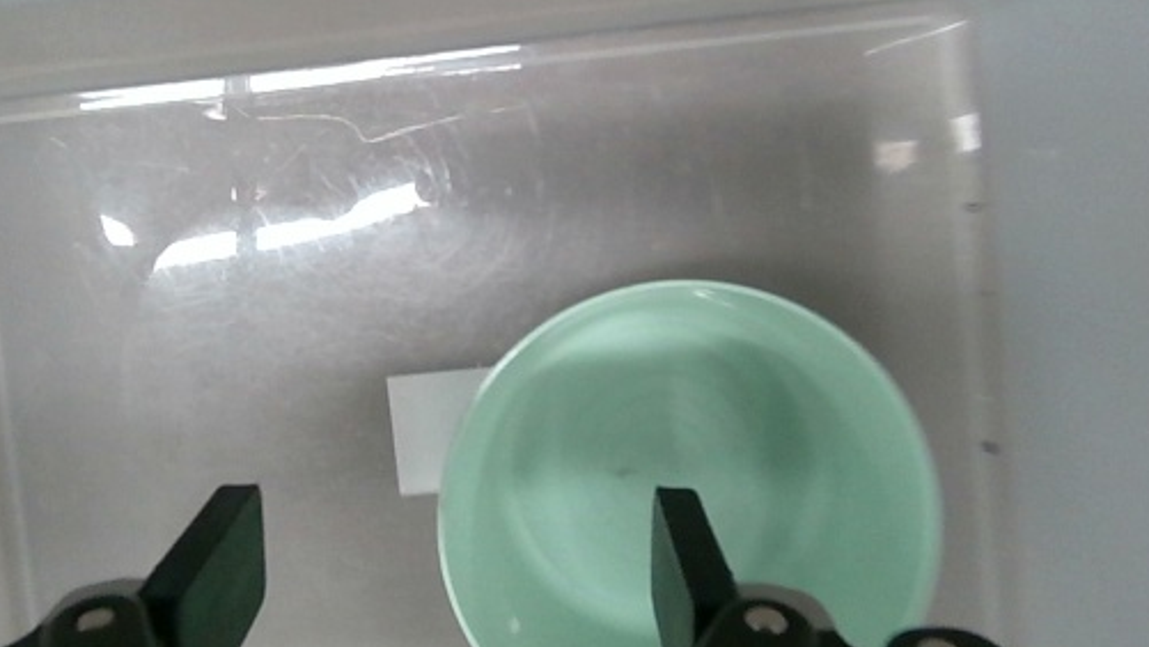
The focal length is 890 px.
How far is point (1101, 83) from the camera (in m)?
0.21
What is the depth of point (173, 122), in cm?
25.7
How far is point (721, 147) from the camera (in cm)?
25.3
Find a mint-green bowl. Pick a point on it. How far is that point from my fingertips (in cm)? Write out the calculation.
Where the fingertips would meet: pixel (456, 559), depth ≈ 16.4 cm
Mint-green bowl: pixel (721, 391), depth ≈ 25.2 cm
Forward = object depth − fingertip depth = 25.2 − 16.4 = 8.8 cm
Right of the fingertips ≈ 7.0 cm
Down from the fingertips ≈ -1.5 cm
Straight-line distance = √(forward² + right² + down²) = √(8.8² + 7.0² + (-1.5)²) = 11.3 cm
